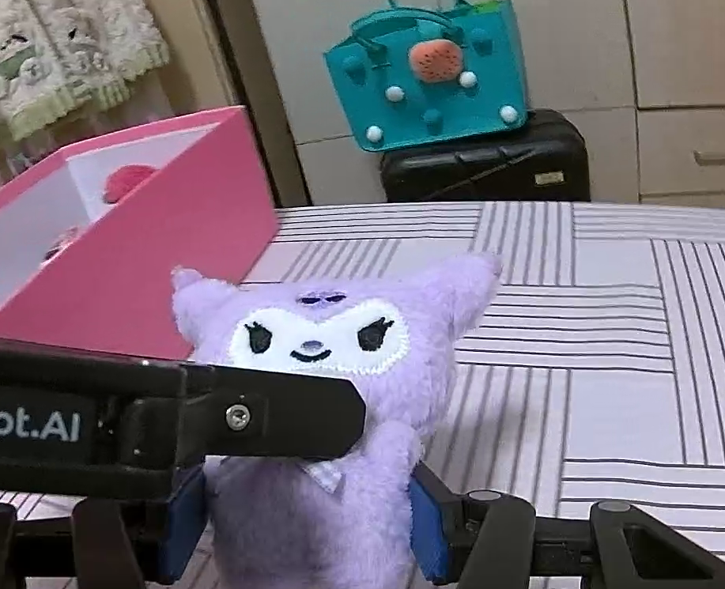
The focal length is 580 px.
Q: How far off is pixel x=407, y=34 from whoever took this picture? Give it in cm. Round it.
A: Roughly 86 cm
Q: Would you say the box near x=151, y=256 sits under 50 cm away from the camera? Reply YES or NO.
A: YES
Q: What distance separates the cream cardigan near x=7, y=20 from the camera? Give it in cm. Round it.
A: Roughly 85 cm
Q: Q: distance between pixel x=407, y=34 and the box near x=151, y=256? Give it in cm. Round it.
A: Roughly 69 cm
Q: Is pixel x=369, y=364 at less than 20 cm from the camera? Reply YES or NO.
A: YES
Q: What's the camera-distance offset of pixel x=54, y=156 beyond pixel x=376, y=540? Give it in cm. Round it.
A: Roughly 36 cm
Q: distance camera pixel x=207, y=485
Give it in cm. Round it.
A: Roughly 13 cm
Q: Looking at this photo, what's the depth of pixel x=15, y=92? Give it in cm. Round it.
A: Roughly 89 cm
